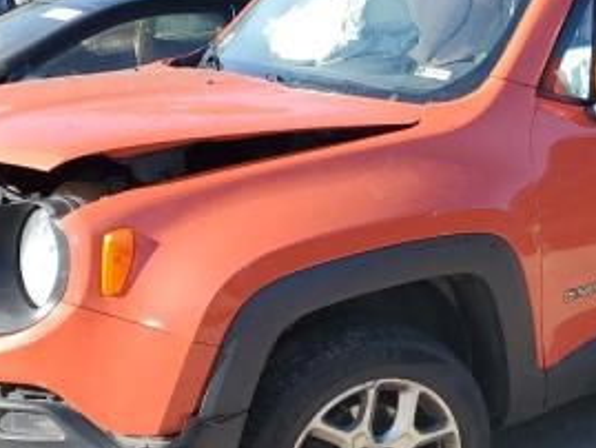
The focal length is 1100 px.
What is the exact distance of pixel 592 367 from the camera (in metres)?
3.27

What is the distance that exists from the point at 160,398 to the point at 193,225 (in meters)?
0.40

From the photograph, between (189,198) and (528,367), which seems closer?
(189,198)

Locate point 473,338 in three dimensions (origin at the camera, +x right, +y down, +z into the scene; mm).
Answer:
(501, 328, 3125)

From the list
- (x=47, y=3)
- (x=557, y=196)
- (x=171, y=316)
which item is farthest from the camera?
(x=47, y=3)

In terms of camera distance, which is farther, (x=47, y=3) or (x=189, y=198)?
(x=47, y=3)

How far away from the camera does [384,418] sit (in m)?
2.99

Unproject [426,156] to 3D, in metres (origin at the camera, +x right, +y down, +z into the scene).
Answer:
(0.34, -0.18, 2.90)

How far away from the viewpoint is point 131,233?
2.57 metres

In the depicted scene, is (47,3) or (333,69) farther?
(47,3)

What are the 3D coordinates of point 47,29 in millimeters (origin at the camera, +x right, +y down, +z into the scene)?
(-1338, -1046, 6188)

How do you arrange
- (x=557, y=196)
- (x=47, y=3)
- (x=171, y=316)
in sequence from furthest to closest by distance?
(x=47, y=3) > (x=557, y=196) > (x=171, y=316)

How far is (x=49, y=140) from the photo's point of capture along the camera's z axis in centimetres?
278

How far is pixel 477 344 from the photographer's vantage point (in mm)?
3123

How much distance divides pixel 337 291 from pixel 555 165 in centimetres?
79

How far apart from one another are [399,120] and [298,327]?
0.62m

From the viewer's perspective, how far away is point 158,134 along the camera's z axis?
8.94 ft

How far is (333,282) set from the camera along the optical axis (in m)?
2.70

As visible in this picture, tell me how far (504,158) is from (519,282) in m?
0.35

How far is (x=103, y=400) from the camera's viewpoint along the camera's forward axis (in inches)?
103

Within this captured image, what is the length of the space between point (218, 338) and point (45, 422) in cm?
46

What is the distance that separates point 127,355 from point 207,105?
0.78 meters

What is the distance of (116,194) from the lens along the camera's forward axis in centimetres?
267
